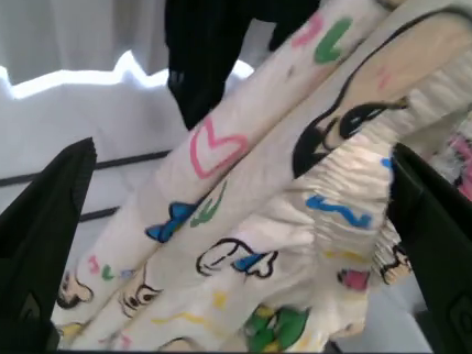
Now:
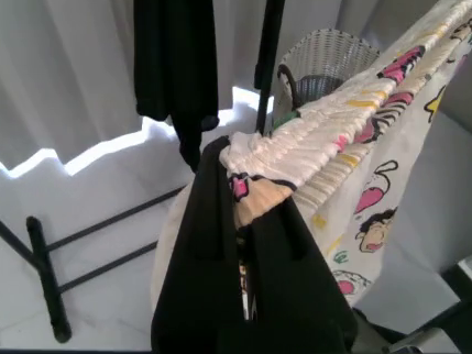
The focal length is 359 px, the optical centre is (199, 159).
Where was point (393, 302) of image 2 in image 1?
[359, 336]
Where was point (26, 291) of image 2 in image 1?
out of view
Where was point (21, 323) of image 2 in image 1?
out of view
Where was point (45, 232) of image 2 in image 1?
out of view
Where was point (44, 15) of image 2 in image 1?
out of view
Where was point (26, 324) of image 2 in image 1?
out of view
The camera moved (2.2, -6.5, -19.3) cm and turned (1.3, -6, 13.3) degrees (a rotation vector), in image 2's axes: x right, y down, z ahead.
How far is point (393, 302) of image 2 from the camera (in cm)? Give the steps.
Same point in image 1: (359, 336)
Lens distortion: small
With the camera's turn undone = (359, 336) rotated by (-1.3, 6, -13.3) degrees = (449, 308)
Disparity in x = 449 - 393 = 56 px
Pixels from centre = 449 - 199 = 250 px
Depth = (focal length · move right - pixels from centre · move ahead) / disparity = (359 · 2.2 - 250 · (-19.3)) / 56 = (789.8 - (-4825)) / 56 = 5614.8 / 56 = 100.3 cm
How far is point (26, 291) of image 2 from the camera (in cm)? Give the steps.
Same point in image 1: out of view, so can't triangulate
Depth by eye ≈ 98.5 cm
